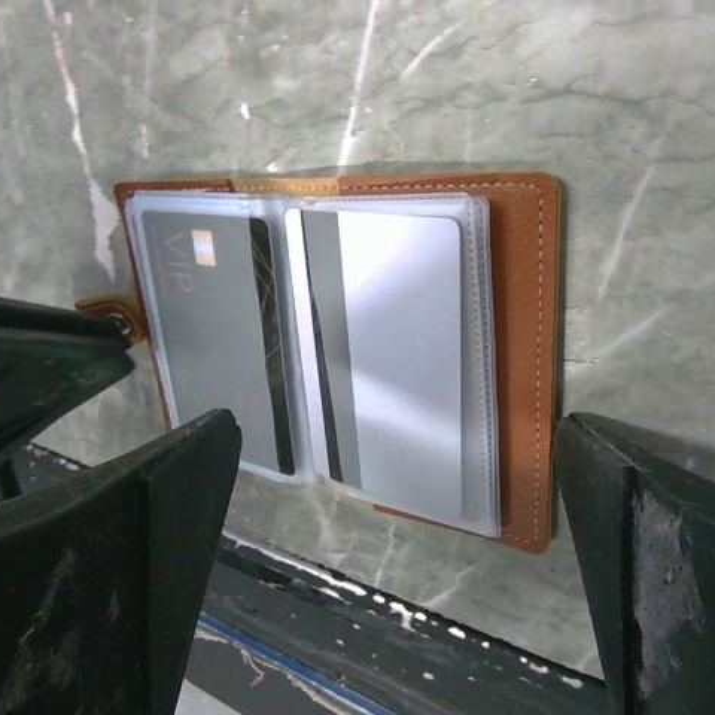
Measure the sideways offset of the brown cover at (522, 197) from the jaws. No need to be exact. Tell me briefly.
Estimate: 0.03 m right.
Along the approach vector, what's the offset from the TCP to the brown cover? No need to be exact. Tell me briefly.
Approximately 0.03 m.
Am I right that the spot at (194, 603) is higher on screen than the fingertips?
No.
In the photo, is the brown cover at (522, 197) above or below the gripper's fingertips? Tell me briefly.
In the photo, the brown cover at (522, 197) is above the gripper's fingertips.
